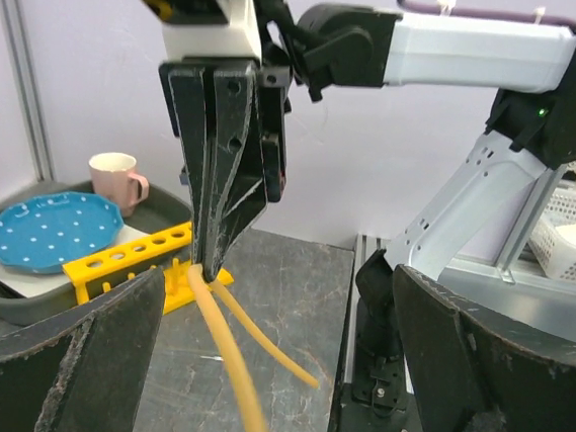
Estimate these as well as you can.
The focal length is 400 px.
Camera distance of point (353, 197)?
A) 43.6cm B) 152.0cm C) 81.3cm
C
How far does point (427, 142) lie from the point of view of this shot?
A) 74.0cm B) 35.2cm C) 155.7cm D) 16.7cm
A
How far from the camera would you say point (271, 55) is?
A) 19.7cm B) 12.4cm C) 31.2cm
C
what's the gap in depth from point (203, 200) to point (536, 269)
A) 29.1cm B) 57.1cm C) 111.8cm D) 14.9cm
B
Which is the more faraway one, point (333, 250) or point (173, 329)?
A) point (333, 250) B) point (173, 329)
A
